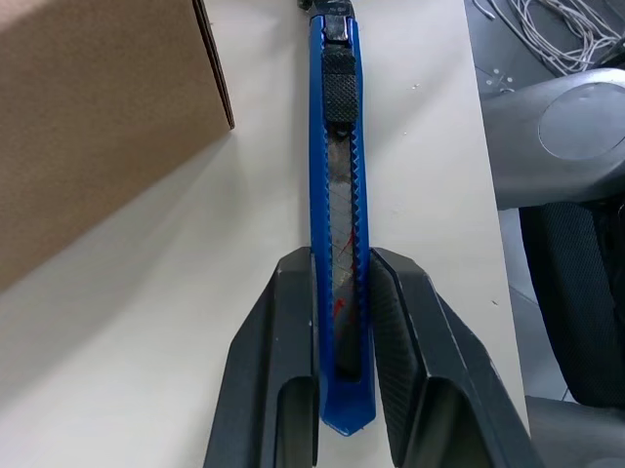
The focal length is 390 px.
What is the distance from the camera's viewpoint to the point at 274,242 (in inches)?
4.75

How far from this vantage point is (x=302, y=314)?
0.226 ft

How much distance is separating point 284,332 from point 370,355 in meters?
0.035

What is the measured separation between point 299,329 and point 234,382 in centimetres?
1.4

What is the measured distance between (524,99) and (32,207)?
33.3 cm

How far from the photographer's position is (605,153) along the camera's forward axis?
0.897 feet

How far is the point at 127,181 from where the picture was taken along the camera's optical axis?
110 millimetres

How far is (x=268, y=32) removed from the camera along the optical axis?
0.474 ft

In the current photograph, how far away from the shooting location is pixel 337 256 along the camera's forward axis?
0.099 m

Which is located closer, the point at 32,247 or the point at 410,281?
the point at 410,281

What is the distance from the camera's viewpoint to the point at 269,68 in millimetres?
140

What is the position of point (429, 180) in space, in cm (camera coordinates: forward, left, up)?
(13.0, -4.0, 1.9)

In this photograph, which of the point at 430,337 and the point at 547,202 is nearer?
the point at 430,337

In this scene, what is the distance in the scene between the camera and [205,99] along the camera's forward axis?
10.1cm

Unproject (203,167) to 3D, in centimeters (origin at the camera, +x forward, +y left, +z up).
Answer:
(12.7, 3.6, 2.3)

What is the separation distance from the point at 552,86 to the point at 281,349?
12.85 inches
